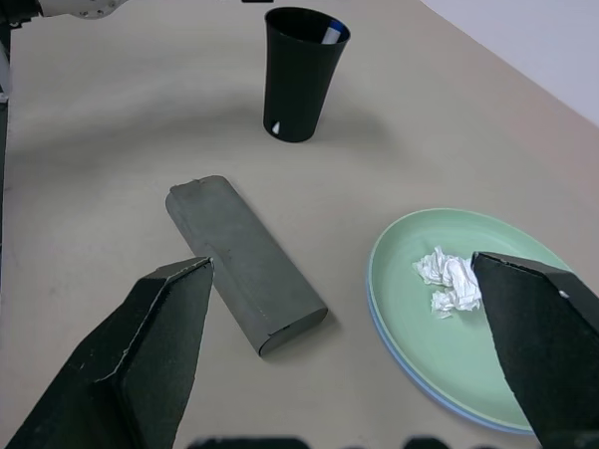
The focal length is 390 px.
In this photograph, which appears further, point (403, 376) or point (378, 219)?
point (378, 219)

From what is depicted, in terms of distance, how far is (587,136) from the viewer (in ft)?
1.859

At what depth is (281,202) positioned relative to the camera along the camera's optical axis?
36.6cm

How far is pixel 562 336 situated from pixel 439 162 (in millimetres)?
411

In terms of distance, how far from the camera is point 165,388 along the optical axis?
72 millimetres

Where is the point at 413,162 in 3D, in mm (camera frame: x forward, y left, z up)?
(444, -128, 69)

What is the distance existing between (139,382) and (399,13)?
851 mm

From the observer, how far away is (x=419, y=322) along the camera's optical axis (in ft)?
0.966

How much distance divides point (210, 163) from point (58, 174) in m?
0.133

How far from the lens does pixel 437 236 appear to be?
0.349 m

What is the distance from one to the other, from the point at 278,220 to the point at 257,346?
0.416 ft

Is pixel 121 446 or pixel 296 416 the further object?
pixel 296 416

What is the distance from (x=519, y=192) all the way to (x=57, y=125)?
49.5 cm

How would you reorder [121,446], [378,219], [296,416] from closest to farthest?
1. [121,446]
2. [296,416]
3. [378,219]

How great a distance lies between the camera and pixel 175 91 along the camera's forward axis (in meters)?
0.457

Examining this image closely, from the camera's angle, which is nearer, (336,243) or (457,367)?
(457,367)

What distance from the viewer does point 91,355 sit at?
0.201ft

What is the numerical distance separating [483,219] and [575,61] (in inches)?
17.55

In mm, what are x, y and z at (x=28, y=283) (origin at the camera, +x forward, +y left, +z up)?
(272, 190, -41)

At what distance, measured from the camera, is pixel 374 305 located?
0.281 m

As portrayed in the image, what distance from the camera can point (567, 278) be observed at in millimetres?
75

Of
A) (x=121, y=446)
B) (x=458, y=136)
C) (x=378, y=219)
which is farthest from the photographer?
(x=458, y=136)

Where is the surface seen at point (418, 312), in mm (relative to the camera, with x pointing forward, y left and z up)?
(299, -90, -67)
